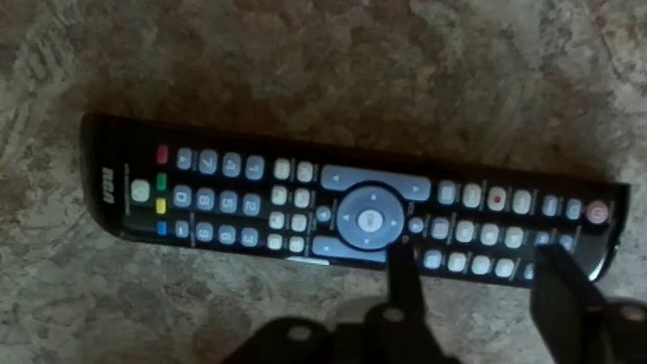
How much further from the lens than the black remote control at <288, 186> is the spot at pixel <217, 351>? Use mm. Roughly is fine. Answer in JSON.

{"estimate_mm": 62}

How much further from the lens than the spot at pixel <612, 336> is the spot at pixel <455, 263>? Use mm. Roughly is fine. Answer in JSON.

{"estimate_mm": 124}

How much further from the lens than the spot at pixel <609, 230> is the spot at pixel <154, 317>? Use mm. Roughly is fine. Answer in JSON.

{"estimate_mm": 61}

